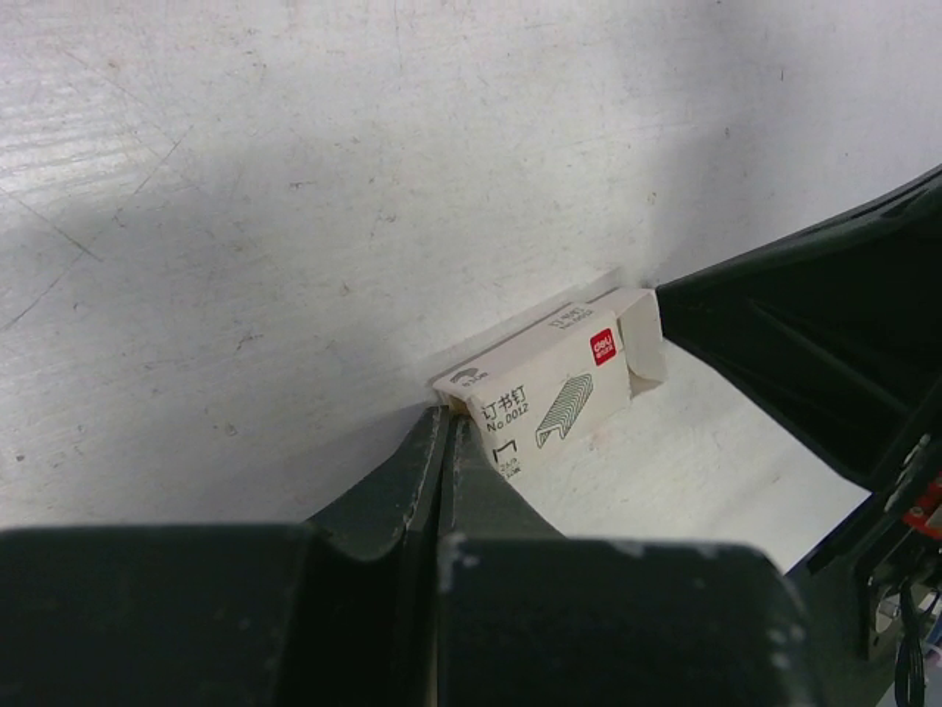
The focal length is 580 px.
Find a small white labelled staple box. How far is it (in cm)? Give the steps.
Location: (537, 391)
Endpoints: (535, 325), (592, 428)
Apparent span = √((592 - 535)² + (428 - 325)²) = 118 px
Actual span ≈ 3.2 cm
Distance = focal length × actual span / apparent span = 580 × 3.2 / 118 = 15.7 cm
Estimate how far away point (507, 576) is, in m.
0.03
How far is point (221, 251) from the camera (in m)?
0.12
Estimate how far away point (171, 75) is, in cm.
10.8
